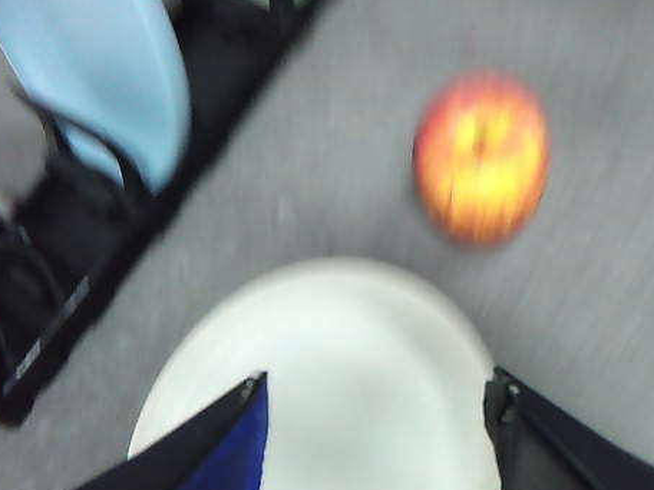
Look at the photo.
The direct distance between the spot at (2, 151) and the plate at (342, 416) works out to 0.39 metres.
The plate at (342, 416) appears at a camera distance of 0.34 metres.
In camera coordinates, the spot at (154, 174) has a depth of 0.43 metres.
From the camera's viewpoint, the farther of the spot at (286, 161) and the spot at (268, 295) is the spot at (286, 161).
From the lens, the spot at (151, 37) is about 0.36 metres away.
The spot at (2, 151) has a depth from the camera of 0.56 metres.
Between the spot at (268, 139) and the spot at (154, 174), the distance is 0.08 metres.
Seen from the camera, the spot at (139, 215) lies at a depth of 0.43 metres.
